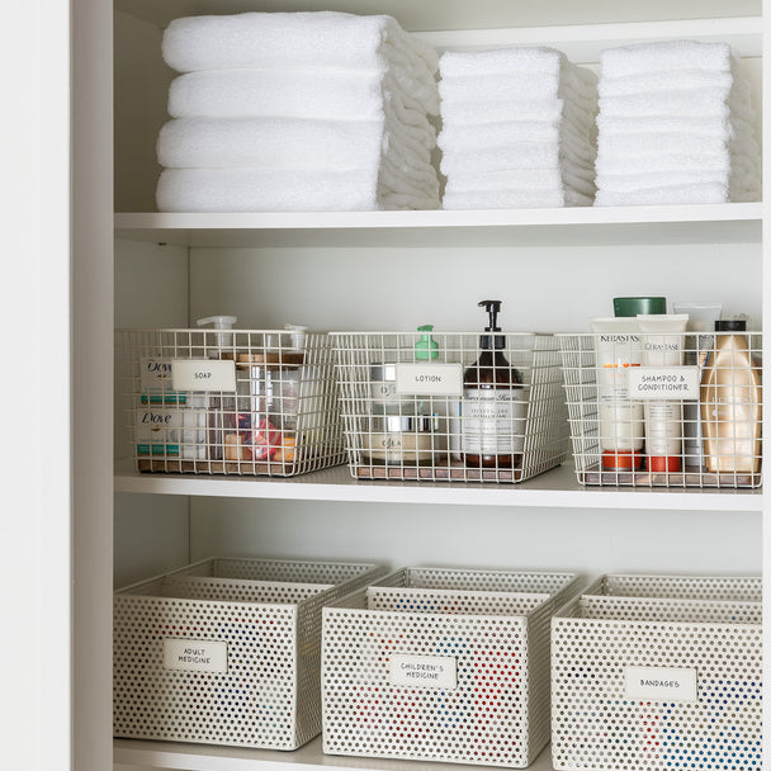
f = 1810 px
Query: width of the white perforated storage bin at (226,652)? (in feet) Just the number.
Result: 0.8
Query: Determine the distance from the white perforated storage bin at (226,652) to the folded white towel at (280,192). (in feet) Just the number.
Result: 1.9
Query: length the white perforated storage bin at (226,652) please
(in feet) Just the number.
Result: 1.2
